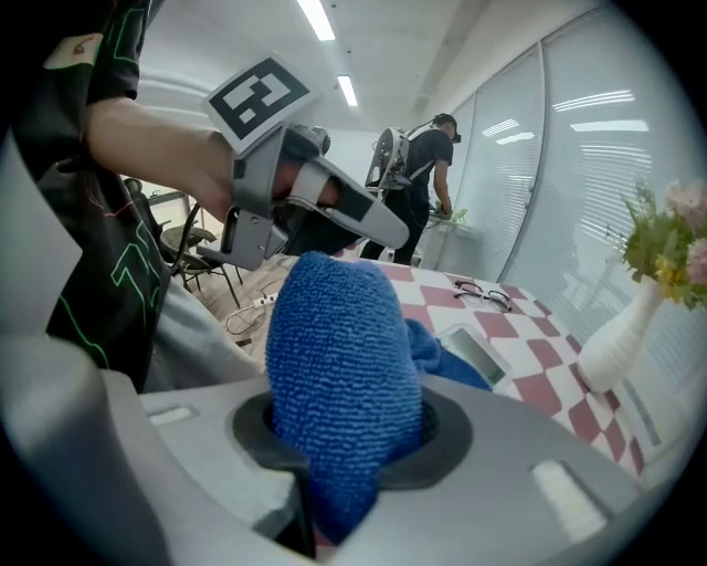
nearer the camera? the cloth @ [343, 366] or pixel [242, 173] The cloth @ [343, 366].
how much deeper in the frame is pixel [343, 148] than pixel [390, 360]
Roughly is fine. 129 inches.
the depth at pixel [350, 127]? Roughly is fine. 123 inches.
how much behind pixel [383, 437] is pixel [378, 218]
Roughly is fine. 3 inches.
